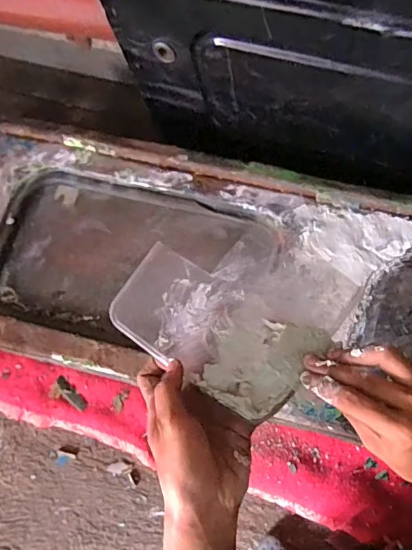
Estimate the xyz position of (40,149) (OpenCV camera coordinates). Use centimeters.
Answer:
(-26.6, -19.6, 90.4)

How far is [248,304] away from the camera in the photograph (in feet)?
1.318

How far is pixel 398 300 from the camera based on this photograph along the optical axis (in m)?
0.694

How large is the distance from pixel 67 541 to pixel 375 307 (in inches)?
44.61

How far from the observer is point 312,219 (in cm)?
76.7

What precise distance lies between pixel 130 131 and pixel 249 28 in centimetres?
37.8

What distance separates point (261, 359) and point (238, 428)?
0.191ft

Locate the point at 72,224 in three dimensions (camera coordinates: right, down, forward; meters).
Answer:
(-0.213, -0.072, 0.862)

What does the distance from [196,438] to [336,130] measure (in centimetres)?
56.0

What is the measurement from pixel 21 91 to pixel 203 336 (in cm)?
84.1

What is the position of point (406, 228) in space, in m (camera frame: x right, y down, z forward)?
(0.311, -0.070, 0.730)

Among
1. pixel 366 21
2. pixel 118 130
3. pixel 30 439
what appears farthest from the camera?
pixel 30 439

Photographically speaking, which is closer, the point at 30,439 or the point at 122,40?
the point at 122,40

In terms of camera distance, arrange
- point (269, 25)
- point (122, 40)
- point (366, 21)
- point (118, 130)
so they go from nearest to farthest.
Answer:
point (366, 21) → point (269, 25) → point (122, 40) → point (118, 130)

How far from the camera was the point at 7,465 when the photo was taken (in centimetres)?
144.0

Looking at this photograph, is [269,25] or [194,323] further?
[269,25]

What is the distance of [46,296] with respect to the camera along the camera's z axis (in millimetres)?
820

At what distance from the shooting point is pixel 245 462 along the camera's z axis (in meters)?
0.346

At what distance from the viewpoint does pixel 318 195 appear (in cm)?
77.8

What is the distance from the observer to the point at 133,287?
43.2 cm

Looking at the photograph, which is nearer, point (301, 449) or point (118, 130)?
point (301, 449)

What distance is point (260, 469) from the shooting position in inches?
27.36

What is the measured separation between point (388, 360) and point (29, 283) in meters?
0.652
